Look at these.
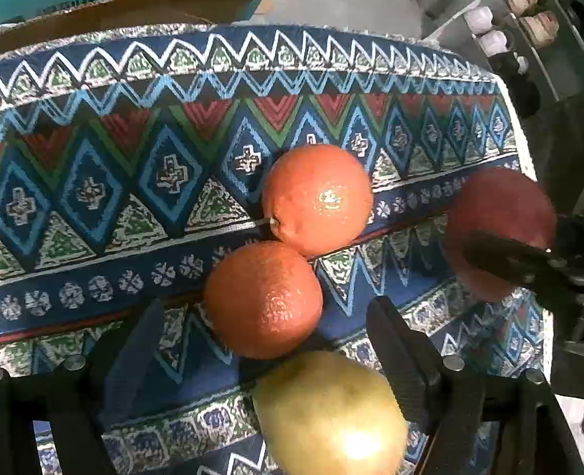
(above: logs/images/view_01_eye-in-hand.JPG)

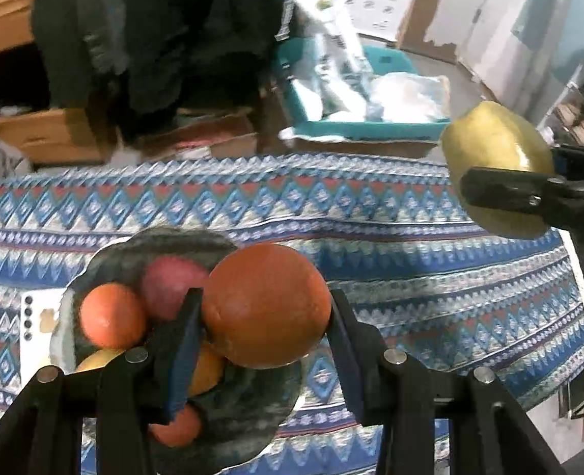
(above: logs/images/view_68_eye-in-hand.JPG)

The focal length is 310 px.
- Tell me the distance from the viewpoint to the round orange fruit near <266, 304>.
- 9.7 cm
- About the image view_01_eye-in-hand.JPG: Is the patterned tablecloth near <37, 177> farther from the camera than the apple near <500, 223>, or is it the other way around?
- the apple
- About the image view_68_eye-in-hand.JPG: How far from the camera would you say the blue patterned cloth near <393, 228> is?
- 40.5 cm
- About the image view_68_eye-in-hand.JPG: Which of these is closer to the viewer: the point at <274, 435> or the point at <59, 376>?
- the point at <59, 376>
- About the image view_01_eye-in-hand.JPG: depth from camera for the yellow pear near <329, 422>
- 9.8 cm
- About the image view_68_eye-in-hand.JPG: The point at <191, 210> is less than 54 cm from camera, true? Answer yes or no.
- yes
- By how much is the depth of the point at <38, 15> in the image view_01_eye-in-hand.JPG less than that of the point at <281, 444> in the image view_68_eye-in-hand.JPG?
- 12.3 cm
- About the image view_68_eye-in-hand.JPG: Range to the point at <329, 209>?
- 37.7 cm
